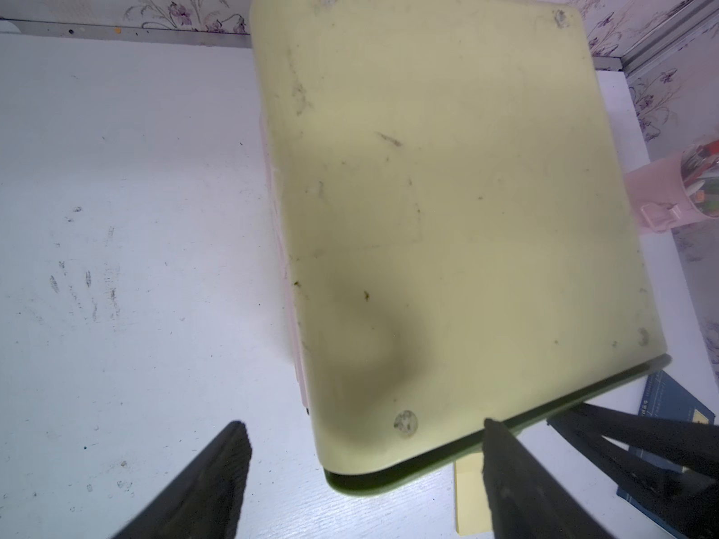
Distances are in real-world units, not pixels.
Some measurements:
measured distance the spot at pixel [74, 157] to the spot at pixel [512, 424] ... 17 inches
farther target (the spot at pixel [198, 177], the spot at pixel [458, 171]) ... The spot at pixel [198, 177]
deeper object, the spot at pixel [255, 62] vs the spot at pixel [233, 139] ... The spot at pixel [233, 139]
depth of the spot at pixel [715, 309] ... 20 inches
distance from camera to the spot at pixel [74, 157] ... 12 inches
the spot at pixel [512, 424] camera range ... 5 inches
